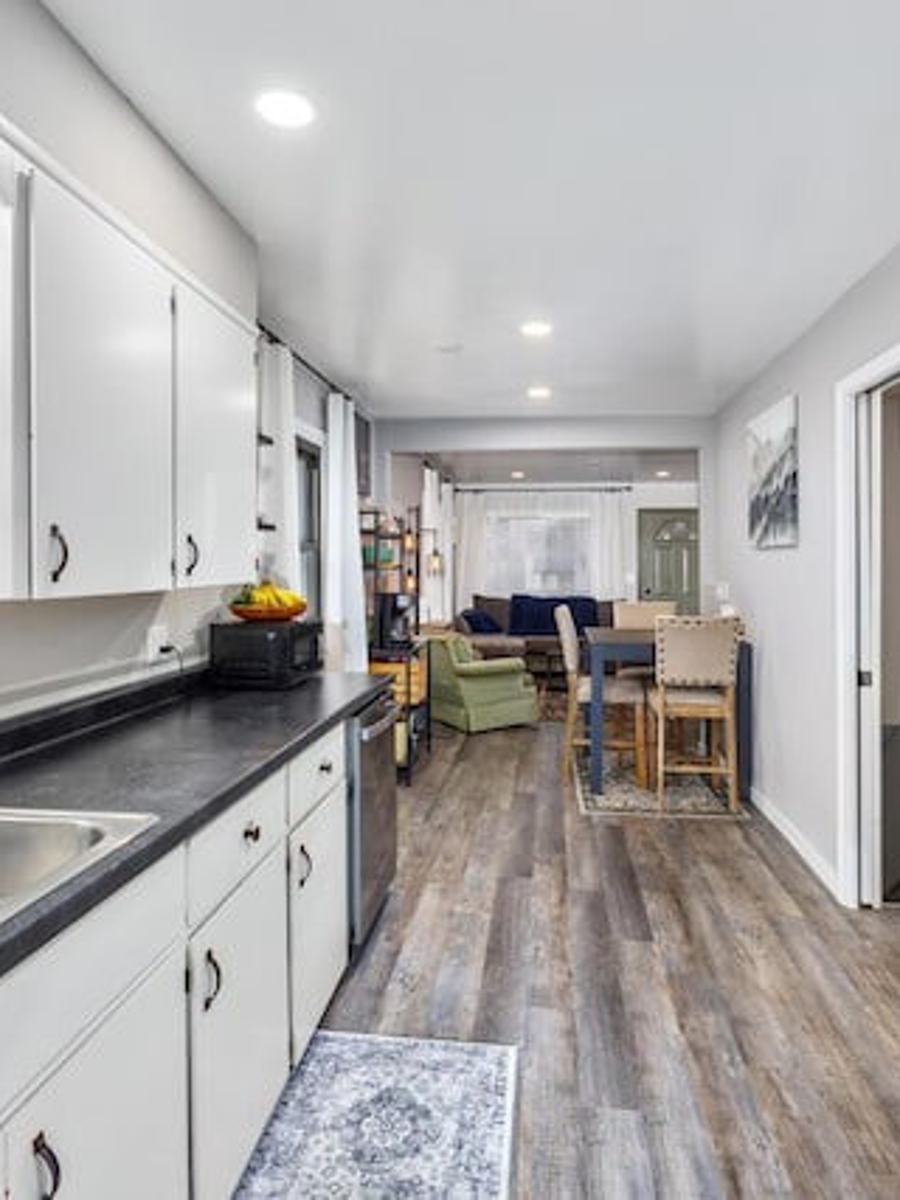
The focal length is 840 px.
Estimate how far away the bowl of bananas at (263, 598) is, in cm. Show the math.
Edge pixels: (229, 605), (307, 605)
True size ≈ 28.4 cm
Size in pixels = 307 - 229 = 78 px
Distance = focal length · true size / size in pixels = 840 · 28.4 / 78 = 305.8 cm
